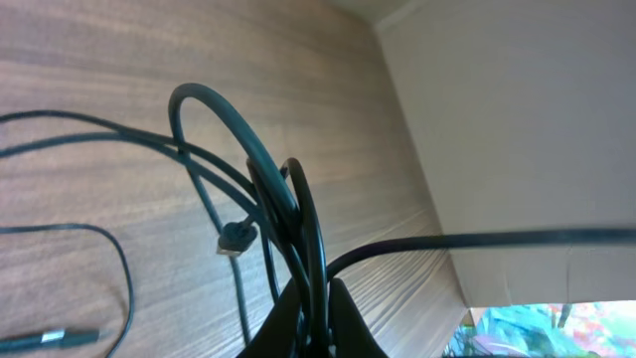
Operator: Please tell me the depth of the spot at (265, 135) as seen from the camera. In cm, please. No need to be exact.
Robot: 46 cm
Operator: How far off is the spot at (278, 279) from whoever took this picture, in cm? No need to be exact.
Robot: 41 cm
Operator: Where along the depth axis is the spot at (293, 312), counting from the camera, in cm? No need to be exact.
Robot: 7 cm
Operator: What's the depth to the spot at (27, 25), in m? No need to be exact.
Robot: 0.29 m
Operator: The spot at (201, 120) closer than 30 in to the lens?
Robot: yes
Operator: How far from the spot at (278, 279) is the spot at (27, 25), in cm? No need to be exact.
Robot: 36 cm
